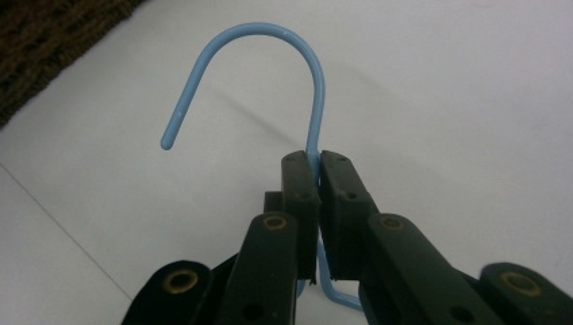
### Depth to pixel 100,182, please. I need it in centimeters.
The camera is 16.0 cm from pixel 100,182.

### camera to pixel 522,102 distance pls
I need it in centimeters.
It's about 16.4 cm away.

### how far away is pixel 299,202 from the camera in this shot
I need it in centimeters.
That's 7.3 cm.

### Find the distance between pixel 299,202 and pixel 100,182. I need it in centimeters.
My estimate is 13.6 cm.

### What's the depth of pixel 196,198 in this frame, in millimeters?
156 mm or so.

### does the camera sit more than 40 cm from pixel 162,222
no

